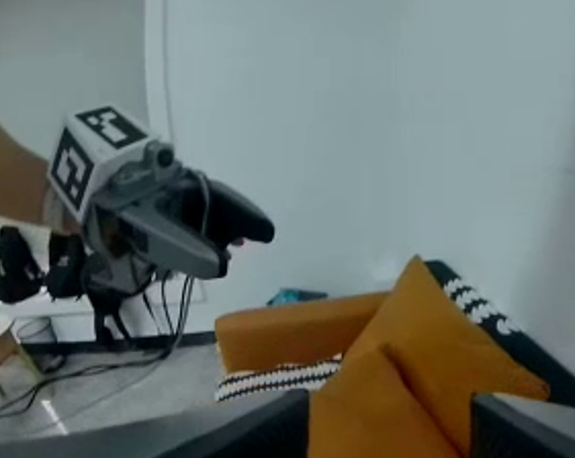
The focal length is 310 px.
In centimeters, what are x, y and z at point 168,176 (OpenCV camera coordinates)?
(-11.0, -4.7, 29.1)

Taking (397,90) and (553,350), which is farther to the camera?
(397,90)

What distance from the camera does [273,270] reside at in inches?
57.61

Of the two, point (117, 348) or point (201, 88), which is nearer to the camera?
point (201, 88)

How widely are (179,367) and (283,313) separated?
891mm

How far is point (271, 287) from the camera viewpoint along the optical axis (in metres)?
1.49

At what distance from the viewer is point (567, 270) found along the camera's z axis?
0.29 meters

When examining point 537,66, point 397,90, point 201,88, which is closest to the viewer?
point 537,66

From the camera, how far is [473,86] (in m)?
0.49

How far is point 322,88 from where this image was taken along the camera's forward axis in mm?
1223

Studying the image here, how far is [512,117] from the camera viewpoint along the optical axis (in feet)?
1.28

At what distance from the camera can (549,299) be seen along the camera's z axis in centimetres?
33.2

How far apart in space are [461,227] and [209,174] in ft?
3.53

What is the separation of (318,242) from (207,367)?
0.77 metres

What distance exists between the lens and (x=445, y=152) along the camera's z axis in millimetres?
651

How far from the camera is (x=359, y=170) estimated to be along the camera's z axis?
1289mm

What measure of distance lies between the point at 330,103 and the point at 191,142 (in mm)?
606

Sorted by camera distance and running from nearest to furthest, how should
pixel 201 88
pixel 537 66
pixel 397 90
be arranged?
pixel 537 66 → pixel 397 90 → pixel 201 88

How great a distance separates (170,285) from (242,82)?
0.99 m

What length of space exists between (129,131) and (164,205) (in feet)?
0.26

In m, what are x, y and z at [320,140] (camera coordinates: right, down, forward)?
(0.126, -0.373, 1.278)

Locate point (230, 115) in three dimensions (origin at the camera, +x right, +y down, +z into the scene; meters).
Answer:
(-0.249, -0.466, 1.296)

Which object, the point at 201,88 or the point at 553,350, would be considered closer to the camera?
the point at 553,350
